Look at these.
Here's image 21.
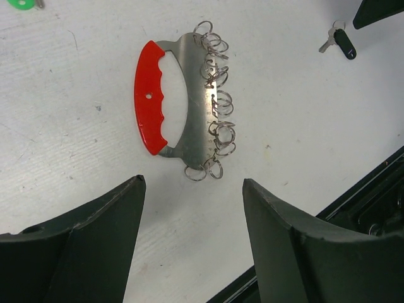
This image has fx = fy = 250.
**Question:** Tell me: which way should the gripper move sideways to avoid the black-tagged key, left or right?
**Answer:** left

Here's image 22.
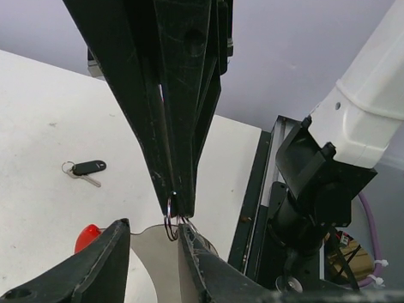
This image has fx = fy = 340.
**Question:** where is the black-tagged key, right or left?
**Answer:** left

